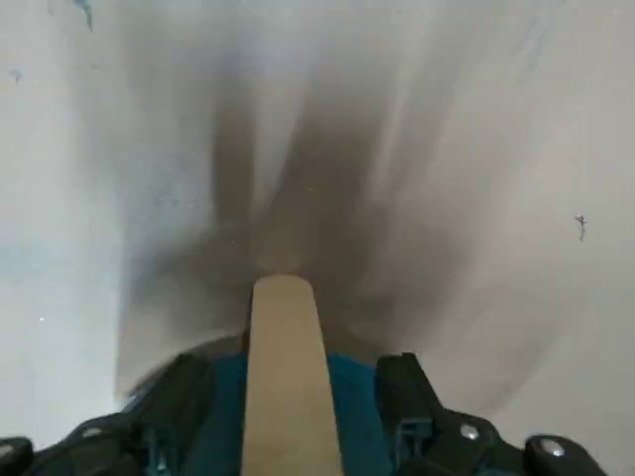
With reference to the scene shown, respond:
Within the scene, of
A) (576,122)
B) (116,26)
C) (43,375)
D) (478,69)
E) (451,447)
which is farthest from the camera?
(43,375)

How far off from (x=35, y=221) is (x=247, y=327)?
120 millimetres

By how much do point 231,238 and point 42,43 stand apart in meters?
0.106

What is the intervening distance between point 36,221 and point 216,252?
8.2 centimetres

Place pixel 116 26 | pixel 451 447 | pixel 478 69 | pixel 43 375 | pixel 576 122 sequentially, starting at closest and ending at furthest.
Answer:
pixel 451 447 → pixel 116 26 → pixel 478 69 → pixel 576 122 → pixel 43 375

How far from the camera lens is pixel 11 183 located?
0.163 metres

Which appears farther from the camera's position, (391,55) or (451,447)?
(391,55)

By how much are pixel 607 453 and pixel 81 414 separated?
50.4cm

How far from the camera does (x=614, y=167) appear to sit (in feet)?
0.680

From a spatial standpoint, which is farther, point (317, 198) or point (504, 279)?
point (504, 279)

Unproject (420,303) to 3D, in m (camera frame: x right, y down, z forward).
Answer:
(0.063, 0.039, 0.242)

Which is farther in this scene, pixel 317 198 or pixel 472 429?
pixel 317 198

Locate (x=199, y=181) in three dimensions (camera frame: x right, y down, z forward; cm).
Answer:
(-5.5, -2.8, 17.6)

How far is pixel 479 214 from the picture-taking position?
0.211 metres

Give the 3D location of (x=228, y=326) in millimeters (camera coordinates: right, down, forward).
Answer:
(-54, 50, 227)

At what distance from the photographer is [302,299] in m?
0.191

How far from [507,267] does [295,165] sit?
148mm

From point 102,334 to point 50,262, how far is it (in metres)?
0.053

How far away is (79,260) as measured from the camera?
0.188 m

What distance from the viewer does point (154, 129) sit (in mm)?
160

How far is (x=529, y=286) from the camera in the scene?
0.815 ft

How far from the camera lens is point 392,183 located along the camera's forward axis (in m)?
0.192

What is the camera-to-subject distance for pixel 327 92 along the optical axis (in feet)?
0.535
